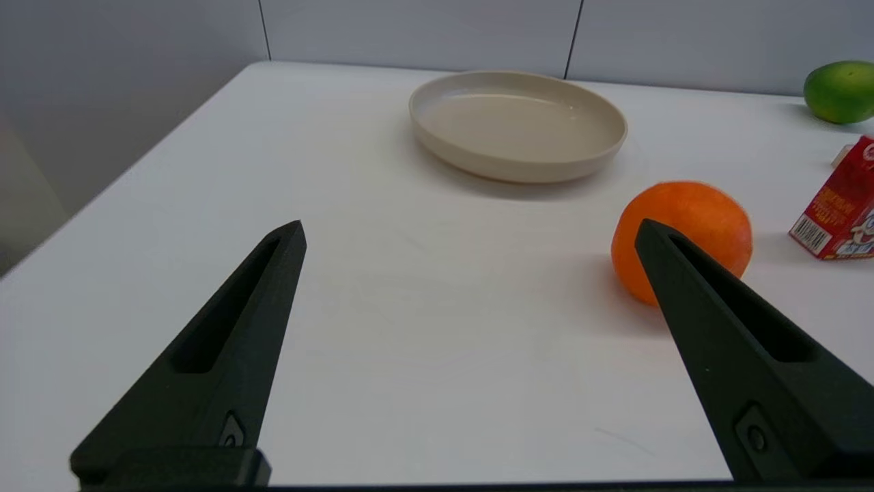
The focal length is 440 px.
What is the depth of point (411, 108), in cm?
42.1
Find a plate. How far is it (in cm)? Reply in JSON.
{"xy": [523, 128], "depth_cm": 45.9}
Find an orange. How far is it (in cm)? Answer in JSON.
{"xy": [684, 203], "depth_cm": 25.0}
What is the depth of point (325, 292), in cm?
28.3
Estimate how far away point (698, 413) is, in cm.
22.9
